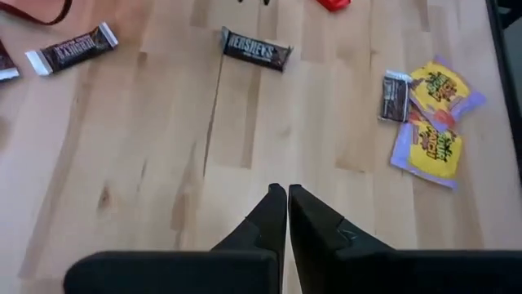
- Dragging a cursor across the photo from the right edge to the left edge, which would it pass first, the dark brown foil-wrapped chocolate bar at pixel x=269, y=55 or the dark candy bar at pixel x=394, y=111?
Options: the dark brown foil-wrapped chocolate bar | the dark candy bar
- the dark candy bar
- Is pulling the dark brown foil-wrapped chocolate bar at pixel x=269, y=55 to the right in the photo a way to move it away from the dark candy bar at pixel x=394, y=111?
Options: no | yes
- no
